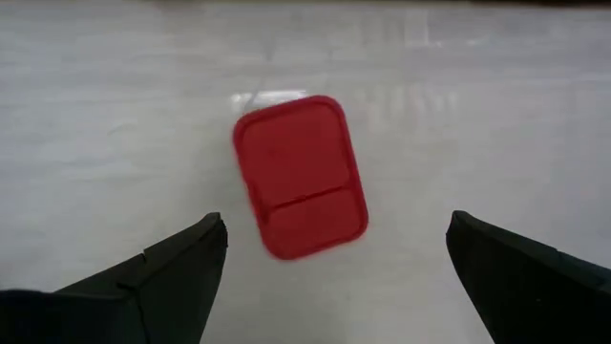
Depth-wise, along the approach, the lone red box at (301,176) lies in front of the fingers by 22 millimetres.
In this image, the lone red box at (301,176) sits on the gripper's left.
